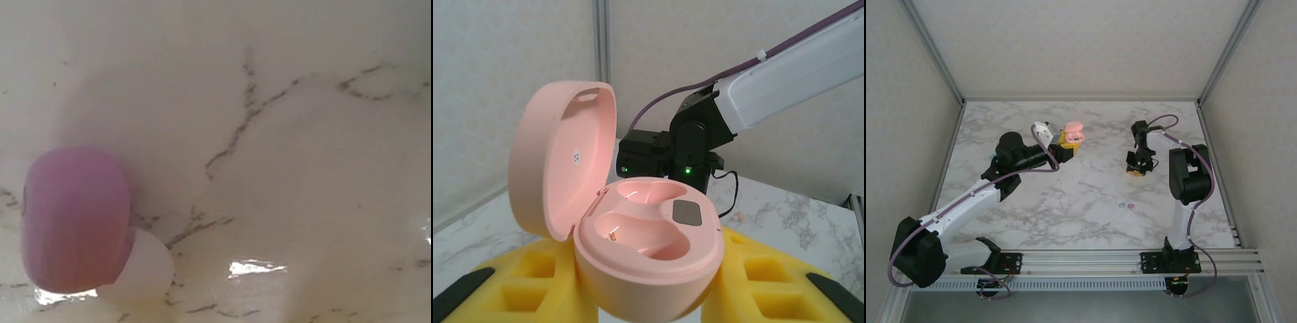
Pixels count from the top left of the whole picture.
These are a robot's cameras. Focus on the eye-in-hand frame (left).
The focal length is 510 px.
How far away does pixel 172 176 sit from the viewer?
0.246ft

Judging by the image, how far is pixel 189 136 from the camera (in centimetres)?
7.2

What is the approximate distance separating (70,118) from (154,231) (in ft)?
0.07

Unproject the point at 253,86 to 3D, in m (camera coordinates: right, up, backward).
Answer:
(0.005, 0.010, -0.068)

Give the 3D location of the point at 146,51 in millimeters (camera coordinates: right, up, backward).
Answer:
(-9, 14, -68)

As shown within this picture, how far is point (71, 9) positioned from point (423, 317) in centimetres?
7.1

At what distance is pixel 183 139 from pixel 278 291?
0.03 metres

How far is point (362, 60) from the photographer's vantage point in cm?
6.5

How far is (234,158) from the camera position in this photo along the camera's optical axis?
73mm

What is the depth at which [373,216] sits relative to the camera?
2.91 inches

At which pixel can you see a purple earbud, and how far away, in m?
[76,214], 0.065 m

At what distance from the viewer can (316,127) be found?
69mm

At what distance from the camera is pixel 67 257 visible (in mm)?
66

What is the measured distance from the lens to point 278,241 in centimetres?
7.8
